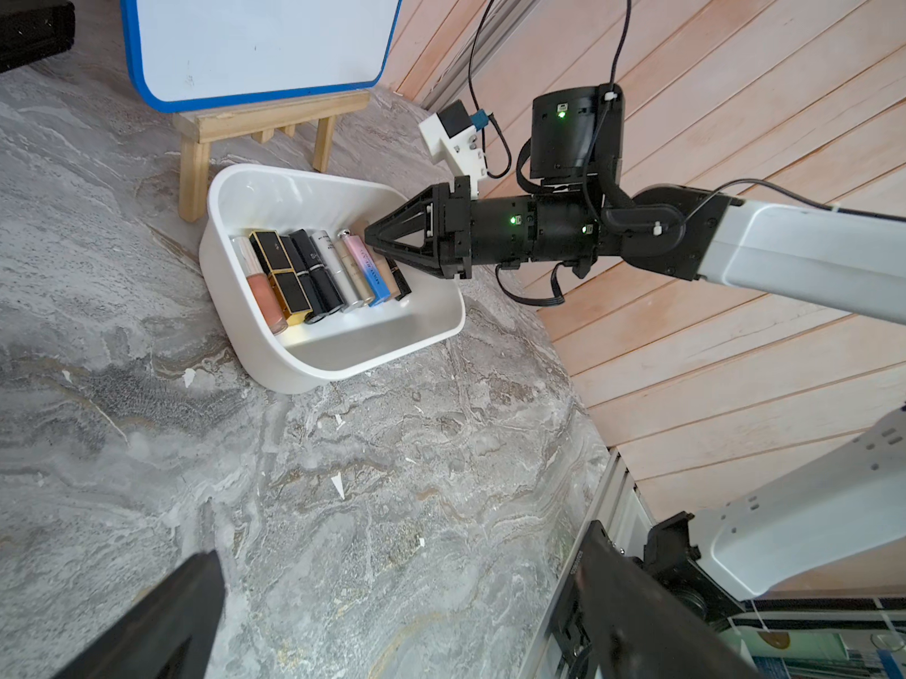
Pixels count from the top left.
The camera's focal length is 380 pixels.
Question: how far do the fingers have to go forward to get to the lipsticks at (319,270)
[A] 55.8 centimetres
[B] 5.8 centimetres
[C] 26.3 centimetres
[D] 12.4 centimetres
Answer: [C]

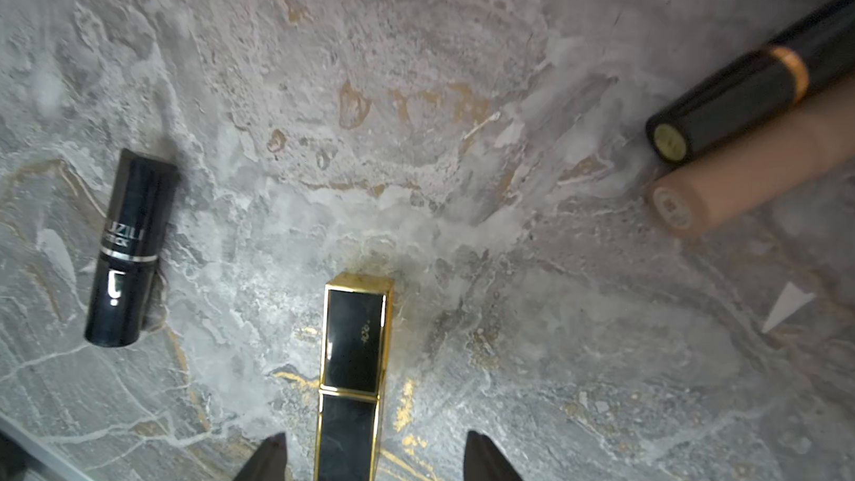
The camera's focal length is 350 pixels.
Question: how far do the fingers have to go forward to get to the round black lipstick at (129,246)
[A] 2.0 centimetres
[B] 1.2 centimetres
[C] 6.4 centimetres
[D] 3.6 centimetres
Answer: [C]

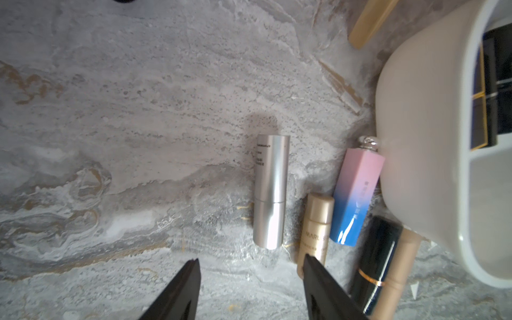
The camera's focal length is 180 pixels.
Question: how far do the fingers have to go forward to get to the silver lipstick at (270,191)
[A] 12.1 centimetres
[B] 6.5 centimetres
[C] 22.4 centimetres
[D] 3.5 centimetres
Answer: [D]

